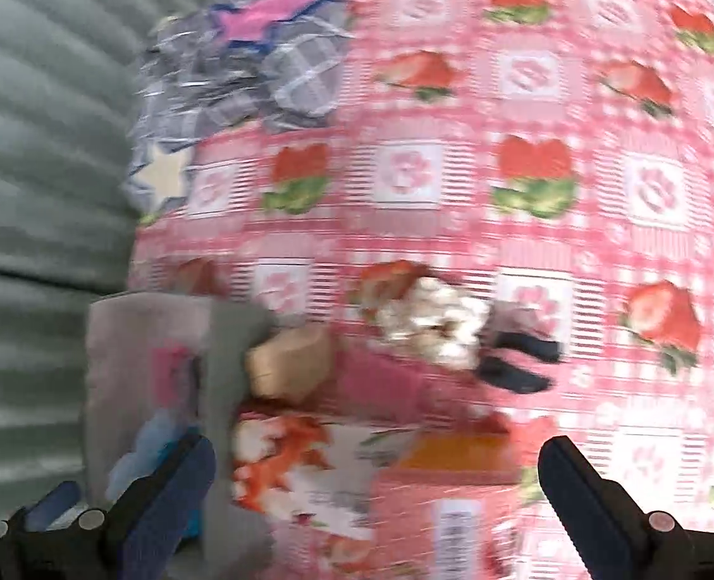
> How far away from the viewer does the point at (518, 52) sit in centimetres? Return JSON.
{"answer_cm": 33.6}
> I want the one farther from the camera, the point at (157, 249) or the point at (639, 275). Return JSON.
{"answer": "point at (157, 249)"}
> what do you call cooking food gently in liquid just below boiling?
simmering
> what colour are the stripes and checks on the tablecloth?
pink and white
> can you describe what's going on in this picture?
a gripper with two dark fingers is reaching over a table covered in a checked cloth with a fruit print. there's a cluster of things on it, including boxes, a crumpled shiny item and a fabric bin with a few things inside. some plaid fabric with star shapes lies near the top left.
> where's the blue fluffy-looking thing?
it's inside the grey fabric bin on the left.
